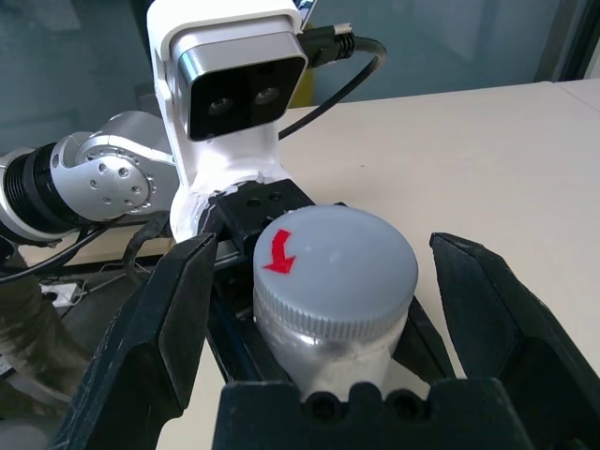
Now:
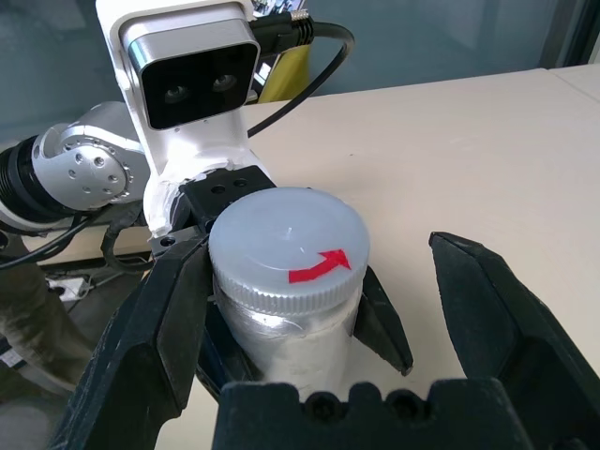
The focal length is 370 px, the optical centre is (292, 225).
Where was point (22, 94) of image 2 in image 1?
[16, 95]
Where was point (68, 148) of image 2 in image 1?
[91, 158]
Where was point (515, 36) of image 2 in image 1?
[512, 47]
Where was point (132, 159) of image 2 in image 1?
[157, 170]
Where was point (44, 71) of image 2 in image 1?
[40, 73]
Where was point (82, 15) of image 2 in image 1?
[76, 16]
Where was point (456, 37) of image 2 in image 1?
[455, 47]
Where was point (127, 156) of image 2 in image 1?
[152, 166]
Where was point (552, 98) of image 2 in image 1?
[558, 111]
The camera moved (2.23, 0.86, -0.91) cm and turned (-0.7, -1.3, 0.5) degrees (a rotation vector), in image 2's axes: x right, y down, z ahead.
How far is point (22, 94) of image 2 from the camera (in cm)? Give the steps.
Same point in image 1: (16, 95)
Lens distortion: small
Without the rotation = (16, 95) rotated by (0.7, 1.3, -0.5) degrees = (27, 94)
Disparity in x = 27 - 22 = 5 px, too small to triangulate
Depth: about 116.6 cm
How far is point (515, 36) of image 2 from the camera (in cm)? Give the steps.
Same point in image 1: (512, 47)
Lens distortion: small
Without the rotation = (512, 47) rotated by (0.7, 1.3, -0.5) degrees = (523, 37)
Disparity in x = 523 - 515 = 8 px, too small to triangulate
Depth: about 120.3 cm
